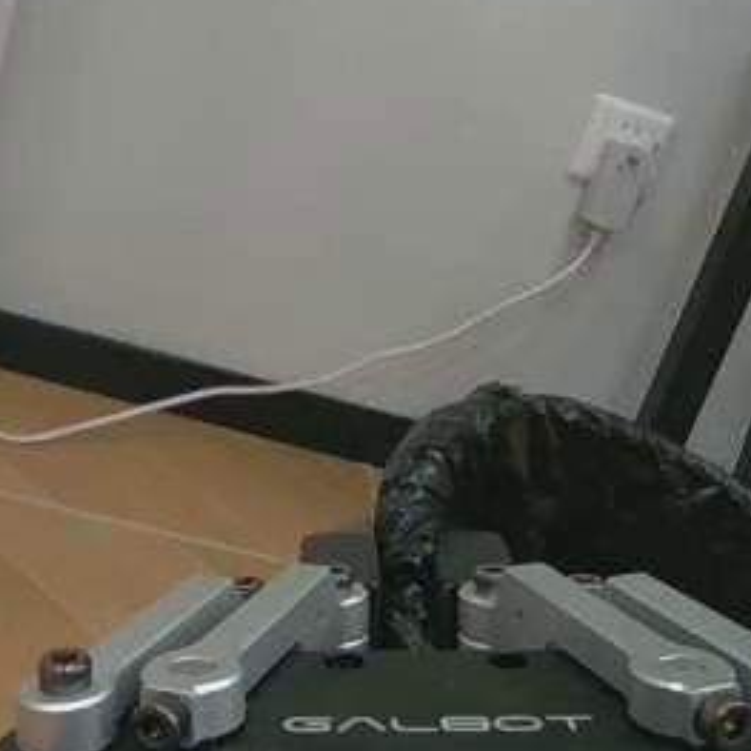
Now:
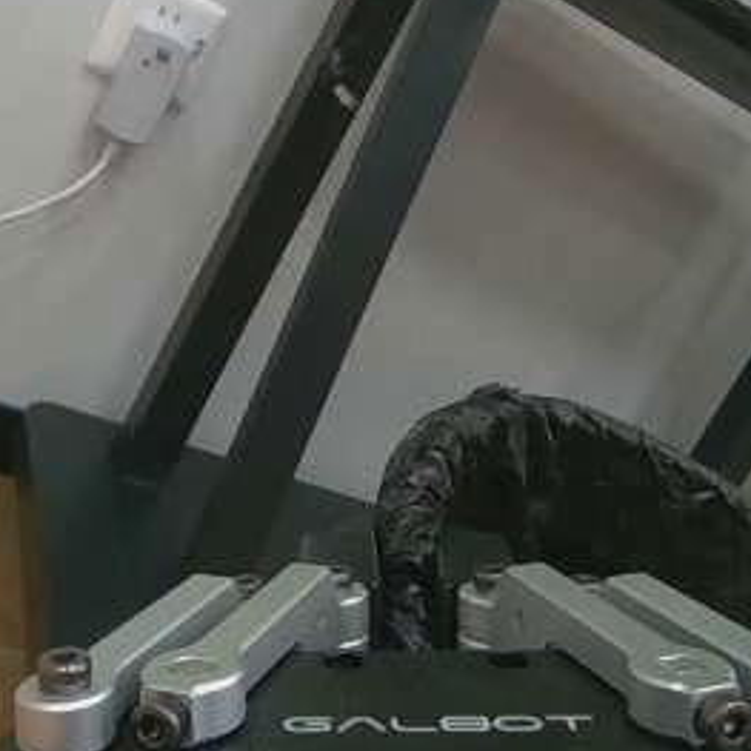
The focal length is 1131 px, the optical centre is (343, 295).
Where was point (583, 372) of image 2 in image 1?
out of view
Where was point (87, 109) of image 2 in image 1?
[572, 209]
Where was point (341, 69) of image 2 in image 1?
out of view
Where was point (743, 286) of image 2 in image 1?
out of view
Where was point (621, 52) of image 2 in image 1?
out of view
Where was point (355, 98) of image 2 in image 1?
out of view
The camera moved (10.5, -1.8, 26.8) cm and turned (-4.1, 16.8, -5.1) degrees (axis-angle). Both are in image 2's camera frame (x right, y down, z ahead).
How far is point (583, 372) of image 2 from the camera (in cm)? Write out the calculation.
In image 1: out of view, so can't triangulate
Estimated depth: about 114.6 cm
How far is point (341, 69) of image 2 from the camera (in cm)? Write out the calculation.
In image 1: out of view, so can't triangulate
Estimated depth: about 78.1 cm
